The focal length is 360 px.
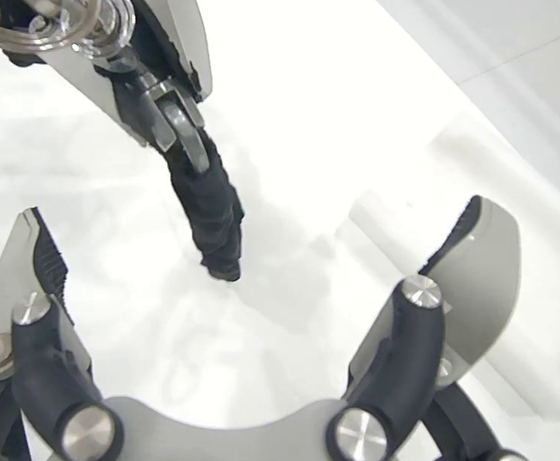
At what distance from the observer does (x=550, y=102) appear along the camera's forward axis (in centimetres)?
121.8

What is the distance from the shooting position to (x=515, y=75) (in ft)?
4.09

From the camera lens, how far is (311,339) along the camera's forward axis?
0.37 metres

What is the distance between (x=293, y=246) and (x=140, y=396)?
0.21 meters

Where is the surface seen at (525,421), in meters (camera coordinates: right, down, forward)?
(0.221, 0.173, 0.353)

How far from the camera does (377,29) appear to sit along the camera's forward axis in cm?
48.7

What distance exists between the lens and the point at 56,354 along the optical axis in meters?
0.07

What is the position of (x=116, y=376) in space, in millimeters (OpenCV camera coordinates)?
(-161, 144, 349)

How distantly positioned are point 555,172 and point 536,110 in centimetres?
22.7

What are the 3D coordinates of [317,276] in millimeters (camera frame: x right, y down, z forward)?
(35, 48, 386)

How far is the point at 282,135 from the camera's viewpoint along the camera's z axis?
17.11 inches

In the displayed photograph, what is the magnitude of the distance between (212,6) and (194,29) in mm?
488

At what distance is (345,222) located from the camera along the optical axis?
1.325ft

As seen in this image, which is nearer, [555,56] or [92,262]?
[92,262]

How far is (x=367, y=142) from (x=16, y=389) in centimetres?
41.9

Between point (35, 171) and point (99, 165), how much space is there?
8.2 centimetres

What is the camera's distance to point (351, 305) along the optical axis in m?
0.38

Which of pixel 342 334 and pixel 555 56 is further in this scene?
pixel 555 56

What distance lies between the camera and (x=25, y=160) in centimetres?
41.2

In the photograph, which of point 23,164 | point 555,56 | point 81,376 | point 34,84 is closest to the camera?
point 81,376

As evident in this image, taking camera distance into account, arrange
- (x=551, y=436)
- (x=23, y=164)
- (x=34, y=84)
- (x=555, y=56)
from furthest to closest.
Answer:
(x=555, y=56), (x=34, y=84), (x=23, y=164), (x=551, y=436)

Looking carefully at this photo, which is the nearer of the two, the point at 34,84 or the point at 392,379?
the point at 392,379

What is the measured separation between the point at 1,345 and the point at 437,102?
49.2 centimetres
